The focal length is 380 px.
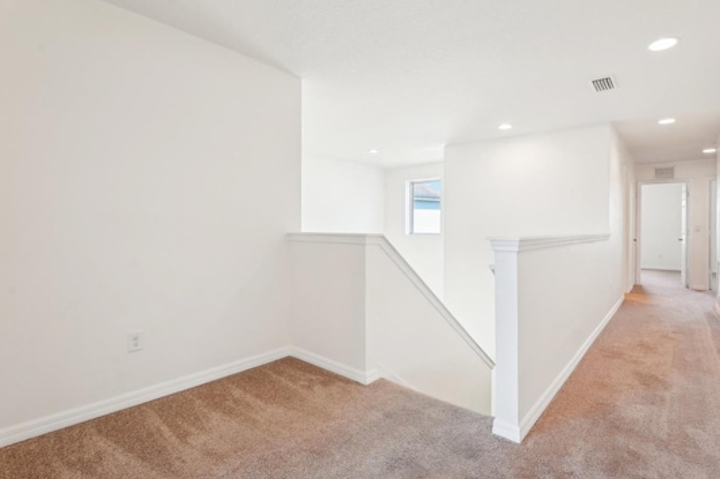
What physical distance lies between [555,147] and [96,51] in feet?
14.7

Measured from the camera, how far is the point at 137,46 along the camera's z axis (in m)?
2.28

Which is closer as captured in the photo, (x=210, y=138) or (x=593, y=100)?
(x=210, y=138)

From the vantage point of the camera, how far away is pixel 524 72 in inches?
113

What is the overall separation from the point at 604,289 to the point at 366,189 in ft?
14.5

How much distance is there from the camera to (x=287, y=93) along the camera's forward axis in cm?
305

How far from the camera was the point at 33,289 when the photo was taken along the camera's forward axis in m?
1.99

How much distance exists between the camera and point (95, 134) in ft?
7.05

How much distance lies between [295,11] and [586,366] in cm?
313

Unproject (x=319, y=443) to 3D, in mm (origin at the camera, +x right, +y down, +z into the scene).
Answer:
(-190, 984, 1863)

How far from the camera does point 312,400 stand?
2305 millimetres

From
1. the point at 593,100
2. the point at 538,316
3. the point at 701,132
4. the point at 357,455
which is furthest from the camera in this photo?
the point at 701,132

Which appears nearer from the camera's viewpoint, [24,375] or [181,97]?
[24,375]

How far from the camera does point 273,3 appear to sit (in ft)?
6.90

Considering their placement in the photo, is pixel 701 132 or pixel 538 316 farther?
pixel 701 132

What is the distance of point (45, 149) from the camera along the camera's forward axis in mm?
2005

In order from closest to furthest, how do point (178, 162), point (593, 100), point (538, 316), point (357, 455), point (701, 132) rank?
point (357, 455) → point (538, 316) → point (178, 162) → point (593, 100) → point (701, 132)

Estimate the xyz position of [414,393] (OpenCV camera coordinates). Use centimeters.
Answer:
(34, 96, 236)

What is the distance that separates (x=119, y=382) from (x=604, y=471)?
2.50 metres

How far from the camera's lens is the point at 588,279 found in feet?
10.5

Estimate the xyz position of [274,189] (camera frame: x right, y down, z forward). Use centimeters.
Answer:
(-65, -39, 297)

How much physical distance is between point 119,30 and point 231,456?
2357mm

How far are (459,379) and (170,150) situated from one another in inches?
117
